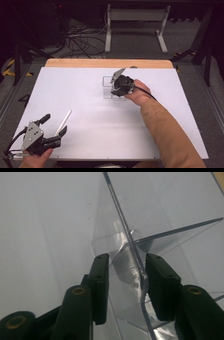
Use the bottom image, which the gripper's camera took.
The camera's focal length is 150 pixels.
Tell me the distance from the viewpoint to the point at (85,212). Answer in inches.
7 inches

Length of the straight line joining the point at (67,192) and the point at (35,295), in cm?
12 centimetres

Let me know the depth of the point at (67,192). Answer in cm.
18 centimetres

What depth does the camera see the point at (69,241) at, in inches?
6 inches

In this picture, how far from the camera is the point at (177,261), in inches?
7 inches

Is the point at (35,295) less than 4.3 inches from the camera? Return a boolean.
false

